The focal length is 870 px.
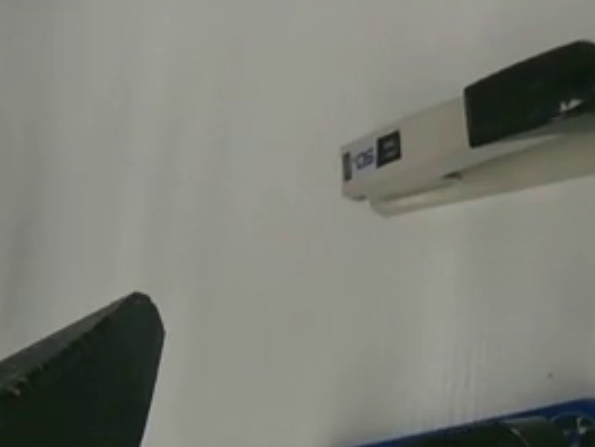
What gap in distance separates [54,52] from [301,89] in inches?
9.01

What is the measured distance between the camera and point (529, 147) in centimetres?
33.4

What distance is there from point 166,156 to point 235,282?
0.097 metres

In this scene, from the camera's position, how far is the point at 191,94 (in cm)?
51.6

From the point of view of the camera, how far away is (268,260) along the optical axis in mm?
458

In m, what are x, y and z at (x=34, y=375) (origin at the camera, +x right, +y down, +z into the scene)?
(-0.031, 0.018, 0.110)

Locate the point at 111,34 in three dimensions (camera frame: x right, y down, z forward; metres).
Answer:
(-0.117, -0.121, 0.575)

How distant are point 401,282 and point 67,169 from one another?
10.71 inches

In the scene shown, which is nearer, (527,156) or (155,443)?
(527,156)

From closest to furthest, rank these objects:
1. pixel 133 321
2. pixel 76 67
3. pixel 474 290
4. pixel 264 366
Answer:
pixel 133 321 → pixel 474 290 → pixel 264 366 → pixel 76 67

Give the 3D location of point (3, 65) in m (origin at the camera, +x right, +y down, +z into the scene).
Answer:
(-0.207, -0.113, 0.652)

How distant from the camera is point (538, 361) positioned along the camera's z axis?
1.152 feet

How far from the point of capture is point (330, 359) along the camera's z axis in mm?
422

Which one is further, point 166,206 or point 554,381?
point 166,206

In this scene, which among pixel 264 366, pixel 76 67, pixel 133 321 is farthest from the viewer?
pixel 76 67

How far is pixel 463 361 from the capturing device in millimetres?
375

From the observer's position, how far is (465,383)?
37.3 cm

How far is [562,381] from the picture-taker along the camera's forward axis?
34.3 cm

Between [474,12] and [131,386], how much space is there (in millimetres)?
303

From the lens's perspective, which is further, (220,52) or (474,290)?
(220,52)

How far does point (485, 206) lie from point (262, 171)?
0.138m

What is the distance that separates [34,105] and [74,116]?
0.155 feet

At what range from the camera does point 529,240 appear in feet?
1.185
